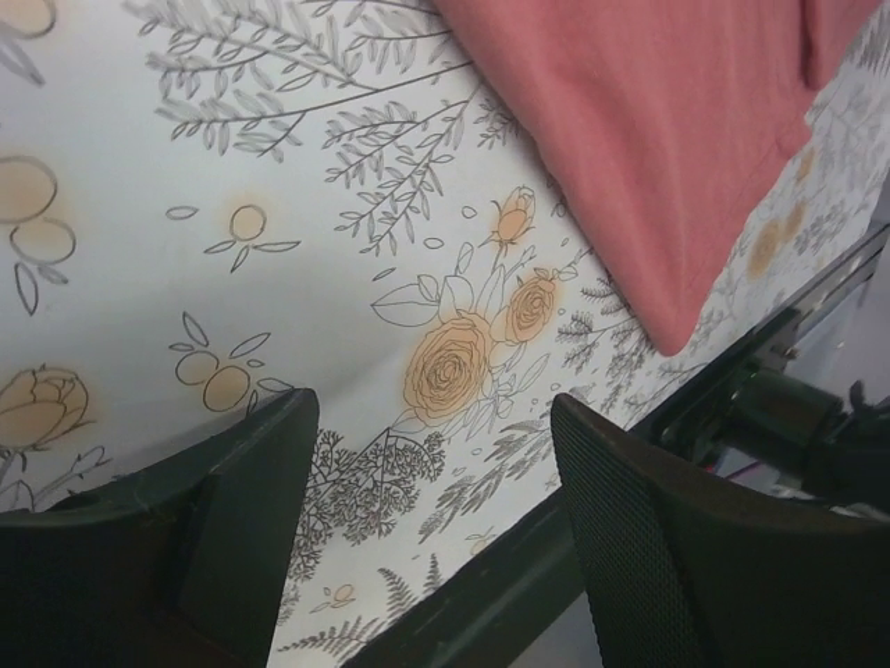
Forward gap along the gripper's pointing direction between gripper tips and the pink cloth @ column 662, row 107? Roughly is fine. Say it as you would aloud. Eleven centimetres
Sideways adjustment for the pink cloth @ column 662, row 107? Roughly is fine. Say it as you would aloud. Right nine centimetres
